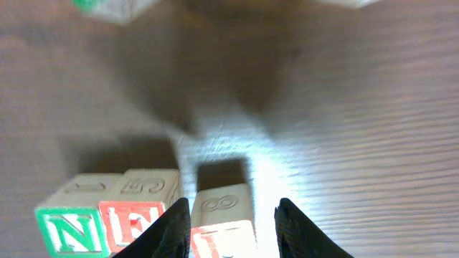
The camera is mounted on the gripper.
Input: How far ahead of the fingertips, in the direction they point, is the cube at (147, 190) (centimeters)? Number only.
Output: 1.5
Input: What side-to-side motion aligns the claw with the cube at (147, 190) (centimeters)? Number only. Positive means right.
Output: -3.9
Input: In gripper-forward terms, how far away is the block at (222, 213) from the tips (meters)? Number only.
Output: 0.010
